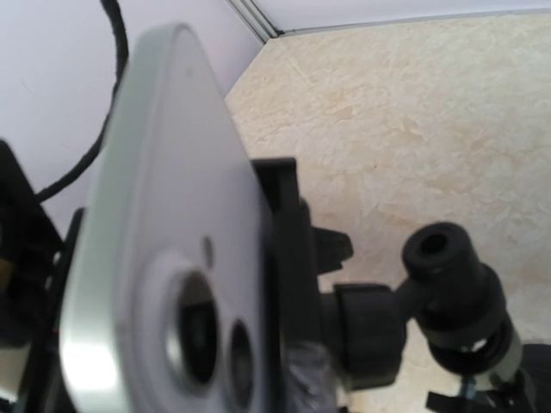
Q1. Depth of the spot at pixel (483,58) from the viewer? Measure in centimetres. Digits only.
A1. 49.1

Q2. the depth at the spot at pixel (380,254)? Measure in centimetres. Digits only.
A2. 43.3

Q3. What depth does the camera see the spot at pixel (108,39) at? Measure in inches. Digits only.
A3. 28.7

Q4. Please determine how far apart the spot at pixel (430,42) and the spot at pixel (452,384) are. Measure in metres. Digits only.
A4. 0.451

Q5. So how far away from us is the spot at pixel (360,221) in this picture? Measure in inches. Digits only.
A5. 18.6

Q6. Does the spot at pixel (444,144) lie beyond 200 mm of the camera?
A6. Yes

